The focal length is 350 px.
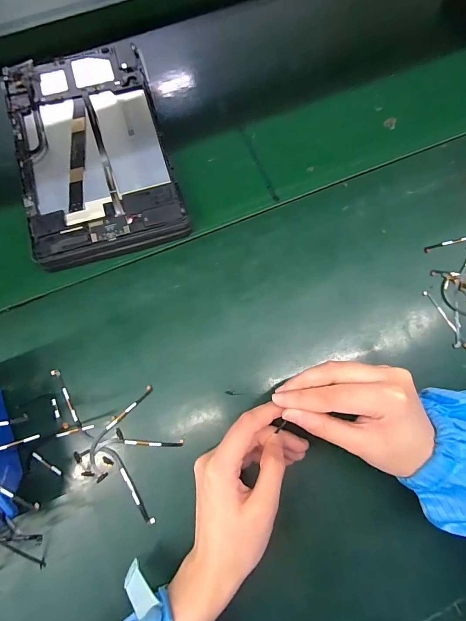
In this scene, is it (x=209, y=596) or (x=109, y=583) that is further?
(x=109, y=583)

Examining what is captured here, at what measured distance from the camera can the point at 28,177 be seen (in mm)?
350

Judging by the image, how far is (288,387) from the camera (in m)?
0.267

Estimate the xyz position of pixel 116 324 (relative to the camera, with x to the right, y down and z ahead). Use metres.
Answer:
(-0.110, 0.013, 0.328)

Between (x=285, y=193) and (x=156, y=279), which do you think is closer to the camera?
(x=156, y=279)

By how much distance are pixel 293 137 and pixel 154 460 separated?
0.372m

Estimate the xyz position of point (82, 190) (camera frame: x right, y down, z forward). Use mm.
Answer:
(-151, -120, 348)

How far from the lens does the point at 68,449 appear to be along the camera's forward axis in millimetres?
300

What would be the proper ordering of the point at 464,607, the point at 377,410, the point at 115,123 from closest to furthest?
1. the point at 377,410
2. the point at 464,607
3. the point at 115,123

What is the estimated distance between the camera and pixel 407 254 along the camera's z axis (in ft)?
1.164

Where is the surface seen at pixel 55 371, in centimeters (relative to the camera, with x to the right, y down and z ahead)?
(-16.2, 5.6, 31.7)

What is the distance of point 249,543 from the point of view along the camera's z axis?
23.5 centimetres

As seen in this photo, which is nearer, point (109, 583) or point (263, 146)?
point (109, 583)

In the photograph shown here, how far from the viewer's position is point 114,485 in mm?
294

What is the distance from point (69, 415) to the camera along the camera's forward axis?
0.306 metres

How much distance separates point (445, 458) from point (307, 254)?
0.207 metres

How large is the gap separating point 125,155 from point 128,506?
334mm

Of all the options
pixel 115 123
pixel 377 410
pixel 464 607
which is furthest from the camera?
pixel 115 123

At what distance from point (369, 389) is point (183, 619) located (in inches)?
7.68

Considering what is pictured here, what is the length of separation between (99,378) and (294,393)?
0.180 meters

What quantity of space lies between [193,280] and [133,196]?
0.334 feet

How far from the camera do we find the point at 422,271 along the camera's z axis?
351 mm

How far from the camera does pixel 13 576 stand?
28.0cm
